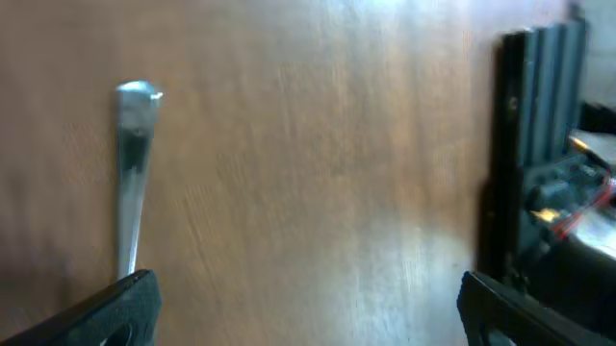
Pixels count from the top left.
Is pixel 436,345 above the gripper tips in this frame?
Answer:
no
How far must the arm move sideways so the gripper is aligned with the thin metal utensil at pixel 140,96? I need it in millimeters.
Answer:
left: 91 millimetres
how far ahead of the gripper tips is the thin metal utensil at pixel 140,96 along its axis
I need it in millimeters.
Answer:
99 millimetres
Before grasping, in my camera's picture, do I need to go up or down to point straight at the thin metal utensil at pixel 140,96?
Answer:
up
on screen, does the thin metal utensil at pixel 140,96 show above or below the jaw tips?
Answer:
above
